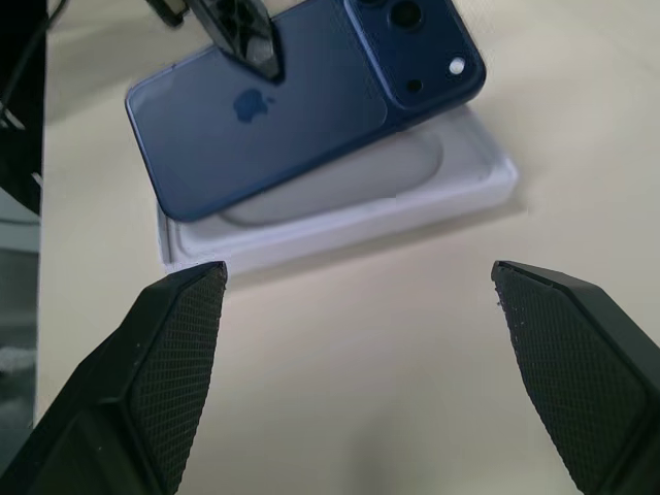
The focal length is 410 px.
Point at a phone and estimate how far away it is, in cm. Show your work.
Pixel: (372, 66)
Edges: (144, 158), (459, 18)
Span in pixels = √((459 − 144)² + (158 − 18)²) = 345 px
True span ≈ 15.9 cm
Depth = focal length × true span ÷ span in pixels = 410 × 15.9 ÷ 345 = 18.9 cm
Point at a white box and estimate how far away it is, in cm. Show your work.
Pixel: (443, 169)
Edges: (164, 263), (500, 148)
Span in pixels = √((500 − 164)² + (263 − 148)²) = 355 px
True span ≈ 18.7 cm
Depth = focal length × true span ÷ span in pixels = 410 × 18.7 ÷ 355 = 21.6 cm
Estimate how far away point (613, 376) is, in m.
0.061
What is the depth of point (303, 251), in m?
0.202
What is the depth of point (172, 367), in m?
0.067
